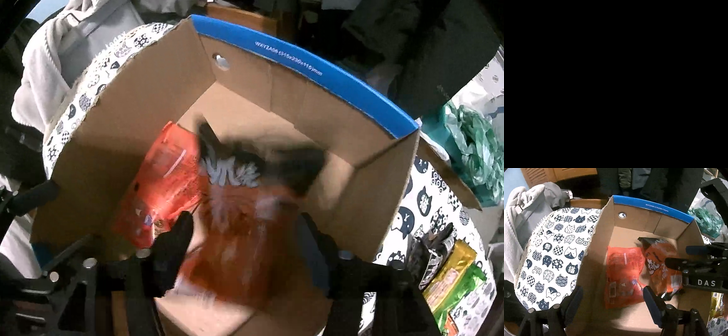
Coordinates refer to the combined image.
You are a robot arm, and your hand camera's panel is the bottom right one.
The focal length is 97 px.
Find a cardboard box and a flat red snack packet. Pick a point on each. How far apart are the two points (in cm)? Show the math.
Cardboard box: pixel (646, 318), depth ≈ 18.4 cm
Flat red snack packet: pixel (622, 276), depth ≈ 19.3 cm
Offset in the image plane ≈ 11.7 cm
Depth offset = 19.3 - 18.4 = 0.9 cm
Distance = √(offset in the image plane² + depth offset²) = √(11.7² + 0.9²) = 11.7 cm
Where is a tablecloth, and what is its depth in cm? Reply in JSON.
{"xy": [553, 255], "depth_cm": 26.1}
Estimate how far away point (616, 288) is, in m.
0.187
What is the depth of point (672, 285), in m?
0.148
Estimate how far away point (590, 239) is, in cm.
13.8
